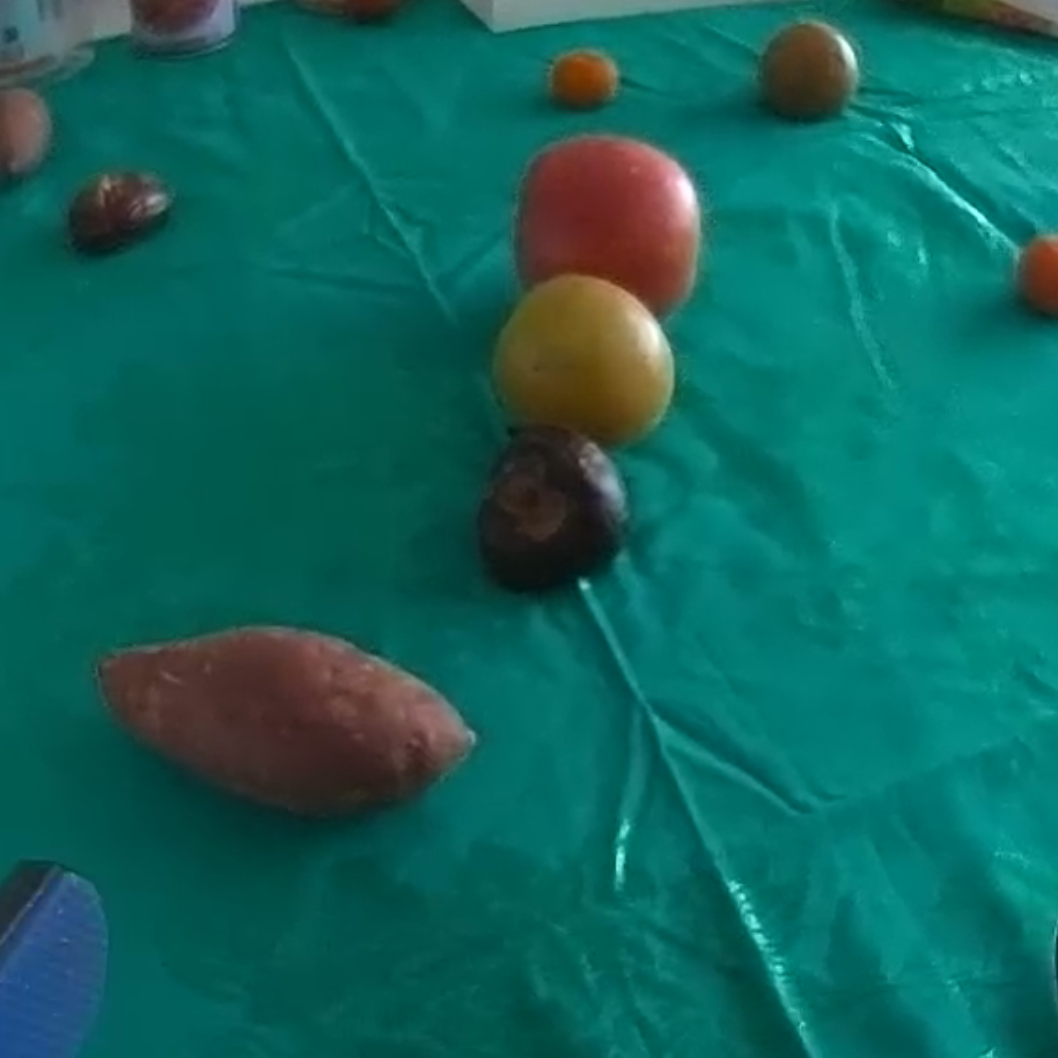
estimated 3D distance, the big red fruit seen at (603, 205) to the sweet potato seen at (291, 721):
19.4 centimeters
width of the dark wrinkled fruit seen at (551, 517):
3.9 centimeters
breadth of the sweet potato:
3.9 centimeters
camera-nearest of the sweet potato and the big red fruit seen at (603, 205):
the sweet potato
